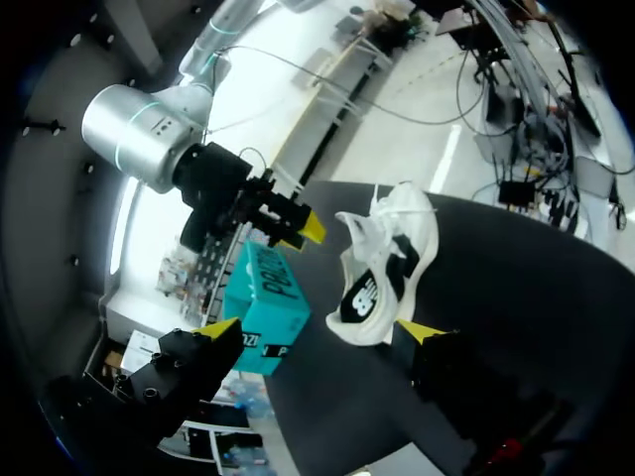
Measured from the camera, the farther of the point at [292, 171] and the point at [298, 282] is the point at [292, 171].
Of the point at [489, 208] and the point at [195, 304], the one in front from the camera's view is the point at [489, 208].
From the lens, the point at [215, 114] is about two hundred thirty-six centimetres away.
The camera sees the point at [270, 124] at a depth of two hundred seventy-two centimetres.
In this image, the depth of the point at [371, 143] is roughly two hundred twelve centimetres.
